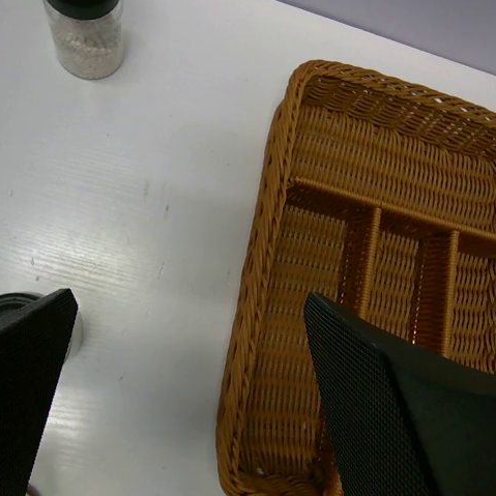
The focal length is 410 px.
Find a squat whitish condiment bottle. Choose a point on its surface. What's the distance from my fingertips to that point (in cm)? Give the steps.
Where the fingertips would meet: pixel (187, 298), depth ≈ 14.9 cm
Squat whitish condiment bottle: pixel (86, 25), depth ≈ 31.6 cm
Ahead = object depth − fingertip depth = 31.6 − 14.9 = 16.7 cm
Right of the fingertips ≈ -8.6 cm
Down from the fingertips ≈ -19.4 cm
Straight-line distance = √(ahead² + right² + down²) = √(16.7² + (-8.6)² + (-19.4)²) = 27.0 cm
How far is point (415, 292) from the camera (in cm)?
41.5
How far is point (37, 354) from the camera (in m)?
0.12
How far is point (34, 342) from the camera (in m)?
0.12
